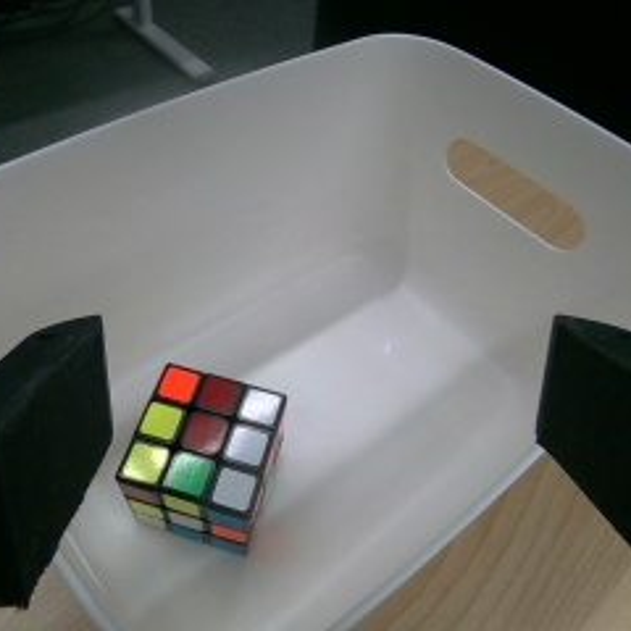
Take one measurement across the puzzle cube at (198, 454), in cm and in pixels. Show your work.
Real size ≈ 5.6 cm
Opposite edges: (134, 435), (267, 476)
Size in pixels = √((267 − 134)² + (476 − 435)²) = 139 px
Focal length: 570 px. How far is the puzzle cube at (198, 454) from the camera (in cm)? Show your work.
Distance from the camera = focal length × real size / size in pixels = 570 × 5.6 / 139 = 23.0 cm
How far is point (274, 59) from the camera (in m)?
1.795
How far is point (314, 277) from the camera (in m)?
0.363
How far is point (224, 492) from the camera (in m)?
0.219
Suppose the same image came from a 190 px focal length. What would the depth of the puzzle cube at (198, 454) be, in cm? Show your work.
Distance from the camera = focal length × real size / size in pixels = 190 × 5.6 / 139 = 7.7 cm
